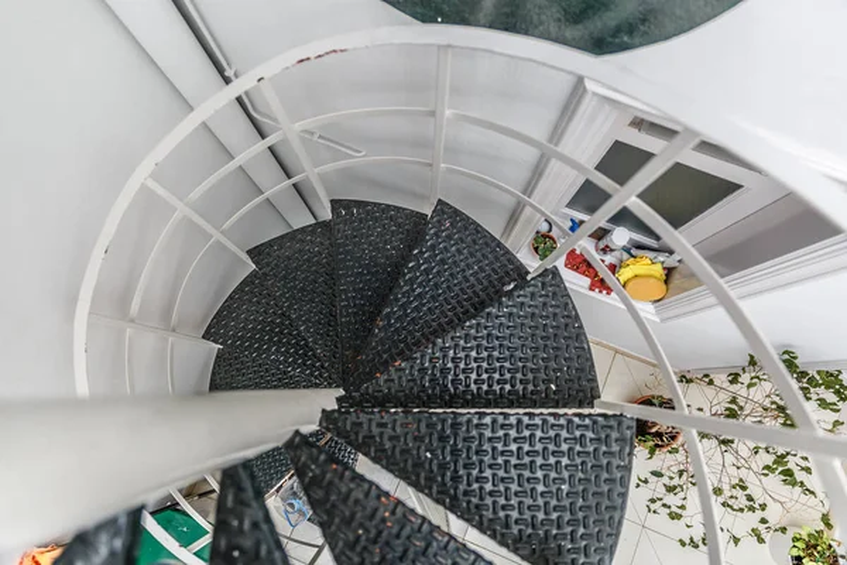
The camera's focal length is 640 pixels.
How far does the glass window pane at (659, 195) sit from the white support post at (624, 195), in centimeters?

Roughly 69.9 cm

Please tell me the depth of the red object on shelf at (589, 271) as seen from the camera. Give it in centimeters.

Roughly 222.9 cm

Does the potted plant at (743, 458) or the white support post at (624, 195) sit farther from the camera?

The potted plant

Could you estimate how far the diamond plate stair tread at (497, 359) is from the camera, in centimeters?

Roughly 159.9 cm

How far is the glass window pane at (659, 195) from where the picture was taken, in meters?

Roughly 1.877 m

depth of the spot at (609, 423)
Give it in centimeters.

Roughly 142.2 cm

